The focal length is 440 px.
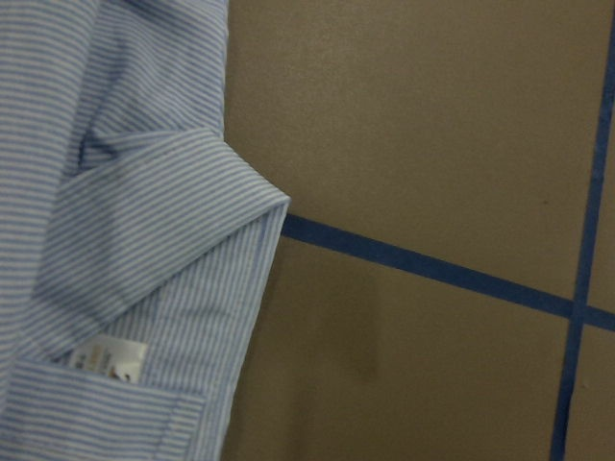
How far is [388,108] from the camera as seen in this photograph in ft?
0.674

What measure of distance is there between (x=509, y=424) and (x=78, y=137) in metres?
0.226

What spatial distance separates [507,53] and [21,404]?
26.3 cm

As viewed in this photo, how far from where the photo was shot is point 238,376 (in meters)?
0.172

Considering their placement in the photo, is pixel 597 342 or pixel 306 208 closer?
pixel 306 208

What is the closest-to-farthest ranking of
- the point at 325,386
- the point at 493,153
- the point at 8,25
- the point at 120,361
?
the point at 8,25, the point at 120,361, the point at 325,386, the point at 493,153

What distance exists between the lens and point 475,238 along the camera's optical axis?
0.216 meters

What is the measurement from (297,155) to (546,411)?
178 mm

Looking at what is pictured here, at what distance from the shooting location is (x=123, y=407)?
0.500ft

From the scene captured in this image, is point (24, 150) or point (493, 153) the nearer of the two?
point (24, 150)

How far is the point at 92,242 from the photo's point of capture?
0.494 feet

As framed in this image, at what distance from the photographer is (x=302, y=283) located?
184mm

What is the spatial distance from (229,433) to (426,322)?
3.80 inches

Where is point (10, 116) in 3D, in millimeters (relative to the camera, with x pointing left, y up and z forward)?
(90, 34, 134)

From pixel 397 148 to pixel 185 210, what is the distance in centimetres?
10.1

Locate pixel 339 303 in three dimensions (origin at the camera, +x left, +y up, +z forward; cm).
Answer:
(-1.3, -3.1, 18.8)

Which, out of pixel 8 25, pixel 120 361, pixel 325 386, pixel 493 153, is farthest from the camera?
pixel 493 153

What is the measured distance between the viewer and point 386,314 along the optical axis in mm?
195

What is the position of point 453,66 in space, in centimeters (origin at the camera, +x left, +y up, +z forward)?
(-7.2, 8.1, 22.1)

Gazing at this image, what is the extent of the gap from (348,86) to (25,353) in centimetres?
16.1

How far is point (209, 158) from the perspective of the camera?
165 millimetres

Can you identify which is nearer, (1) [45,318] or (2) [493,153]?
(1) [45,318]

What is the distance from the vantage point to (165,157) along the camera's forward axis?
159 millimetres
